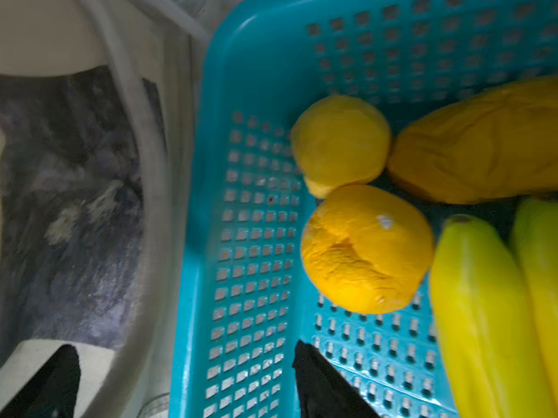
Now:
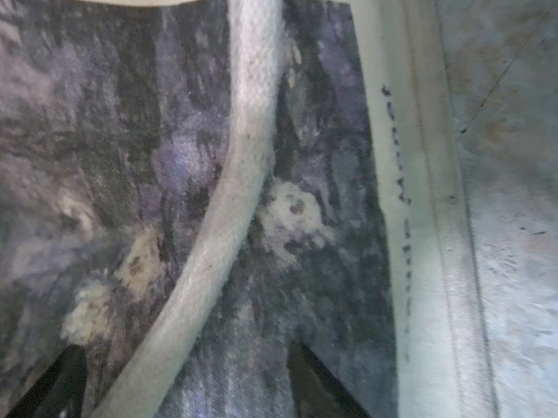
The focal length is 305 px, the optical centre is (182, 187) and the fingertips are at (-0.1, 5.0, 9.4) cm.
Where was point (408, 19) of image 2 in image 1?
[179, 90]
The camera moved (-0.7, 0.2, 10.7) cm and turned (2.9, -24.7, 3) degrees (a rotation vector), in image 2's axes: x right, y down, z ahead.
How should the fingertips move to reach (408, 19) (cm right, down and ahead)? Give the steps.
Match in image 1: (179, 90)
Lens distortion: small
Corrected for the turn = (179, 90) rotated by (-2.9, 24.7, -3) degrees = (312, 96)
Parallax in x = 312 - 408 = -96 px
Pixels from centre = 312 - 182 = 130 px
Depth = (focal length · move right - pixels from centre · move ahead) / parallax = (305 · (-0.7) - 130 · 10.7) / (-96) = (-213.5 - 1391) / (-96) = -1604.5 / (-96) = 16.7 cm
Right of the camera ≈ 12.4 cm
Down from the camera ≈ -8.7 cm
Offset = (right, down, depth) - fingertips = (12.4, -8.7, 16.7) - (-0.1, 5.0, 9.4) = (12.5, -13.7, 7.3) cm
Between the fingers? no
